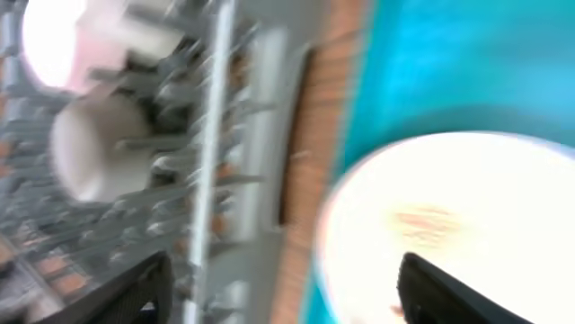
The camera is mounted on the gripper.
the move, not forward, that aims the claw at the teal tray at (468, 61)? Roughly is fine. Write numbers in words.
Right by twelve centimetres, up by five centimetres

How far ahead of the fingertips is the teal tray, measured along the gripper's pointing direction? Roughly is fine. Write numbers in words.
Twelve centimetres

